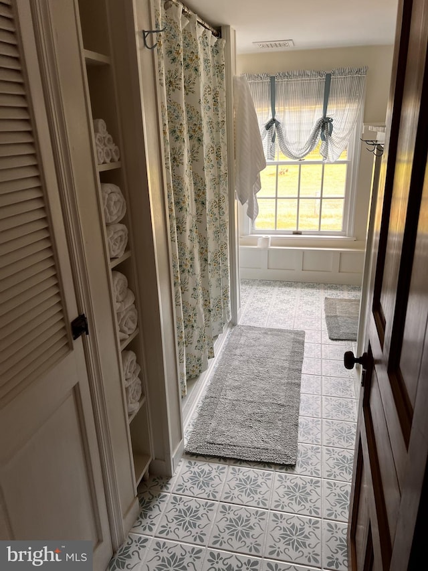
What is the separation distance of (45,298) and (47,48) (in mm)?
640

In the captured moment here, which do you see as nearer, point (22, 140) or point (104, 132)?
point (22, 140)

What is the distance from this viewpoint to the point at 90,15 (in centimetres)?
139

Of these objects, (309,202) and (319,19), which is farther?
(309,202)

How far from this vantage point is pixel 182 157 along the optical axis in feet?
6.95

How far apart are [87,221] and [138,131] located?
446 mm

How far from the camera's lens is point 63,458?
1218 mm

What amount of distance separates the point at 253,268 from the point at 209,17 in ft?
8.22

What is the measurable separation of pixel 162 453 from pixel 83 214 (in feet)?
4.13

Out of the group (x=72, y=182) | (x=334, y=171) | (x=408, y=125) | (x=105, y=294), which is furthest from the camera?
(x=334, y=171)

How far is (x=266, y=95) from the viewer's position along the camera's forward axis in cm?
399

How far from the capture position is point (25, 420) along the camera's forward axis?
1031 millimetres

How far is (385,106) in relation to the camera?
3752 mm

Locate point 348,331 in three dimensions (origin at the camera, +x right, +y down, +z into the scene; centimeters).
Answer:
(110, 37, 331)

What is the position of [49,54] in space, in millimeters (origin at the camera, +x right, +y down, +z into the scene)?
(-421, -590, 1033)

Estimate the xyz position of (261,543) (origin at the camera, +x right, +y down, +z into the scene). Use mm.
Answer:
(192, 1049, 1643)

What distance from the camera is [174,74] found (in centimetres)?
200

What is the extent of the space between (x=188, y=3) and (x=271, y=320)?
2.39m

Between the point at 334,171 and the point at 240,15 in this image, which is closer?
the point at 240,15

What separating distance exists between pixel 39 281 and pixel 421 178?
914 millimetres

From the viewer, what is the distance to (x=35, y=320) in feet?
3.49

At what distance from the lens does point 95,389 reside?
1368mm

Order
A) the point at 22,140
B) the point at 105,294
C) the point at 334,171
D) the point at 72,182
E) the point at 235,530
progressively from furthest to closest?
the point at 334,171 > the point at 235,530 > the point at 105,294 > the point at 72,182 > the point at 22,140
